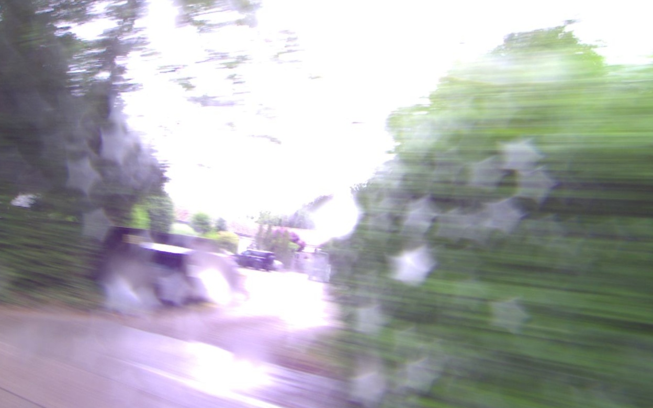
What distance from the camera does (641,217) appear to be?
10.2 ft

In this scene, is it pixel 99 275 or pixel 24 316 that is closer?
pixel 24 316

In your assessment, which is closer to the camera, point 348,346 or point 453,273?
point 453,273

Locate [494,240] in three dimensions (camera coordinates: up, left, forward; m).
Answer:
(-0.24, -1.11, 3.61)

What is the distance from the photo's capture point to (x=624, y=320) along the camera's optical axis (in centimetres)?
299

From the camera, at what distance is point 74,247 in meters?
9.49

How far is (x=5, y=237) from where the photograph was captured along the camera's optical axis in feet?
28.1

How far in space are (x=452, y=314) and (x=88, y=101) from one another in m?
8.76

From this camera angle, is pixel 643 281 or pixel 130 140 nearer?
pixel 643 281

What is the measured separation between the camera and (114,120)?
9.41m

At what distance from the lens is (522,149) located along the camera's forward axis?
3.40 m

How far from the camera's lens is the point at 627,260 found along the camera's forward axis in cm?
303

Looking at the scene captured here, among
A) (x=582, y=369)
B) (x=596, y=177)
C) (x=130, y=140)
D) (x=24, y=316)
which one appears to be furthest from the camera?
(x=130, y=140)

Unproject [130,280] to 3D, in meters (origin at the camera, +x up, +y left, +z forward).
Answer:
(-1.63, 4.40, 11.03)

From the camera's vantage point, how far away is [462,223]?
150 inches

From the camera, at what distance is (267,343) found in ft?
30.1

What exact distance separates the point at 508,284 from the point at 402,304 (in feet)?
3.26

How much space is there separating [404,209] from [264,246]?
2204 inches

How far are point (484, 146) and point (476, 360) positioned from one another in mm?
1383

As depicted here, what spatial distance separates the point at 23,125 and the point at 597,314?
28.9ft

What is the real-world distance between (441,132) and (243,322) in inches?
331

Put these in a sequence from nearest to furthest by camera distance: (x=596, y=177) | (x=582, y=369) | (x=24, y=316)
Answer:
(x=582, y=369) → (x=596, y=177) → (x=24, y=316)

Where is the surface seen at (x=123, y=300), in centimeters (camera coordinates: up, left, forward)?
(-201, 442, 1073)
